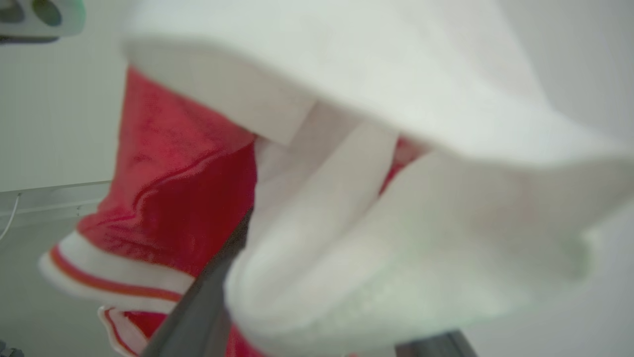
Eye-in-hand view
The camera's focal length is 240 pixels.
The point at 545,333 is how far from the camera? Answer in cm. Digits only.
41
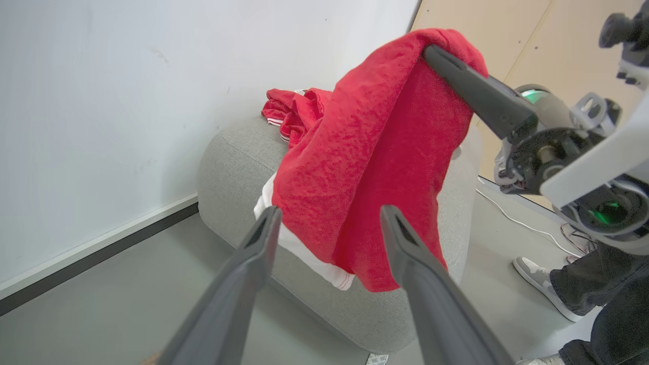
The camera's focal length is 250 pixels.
The point at 320,45 is how far from the camera? Answer in cm. Digits only.
86
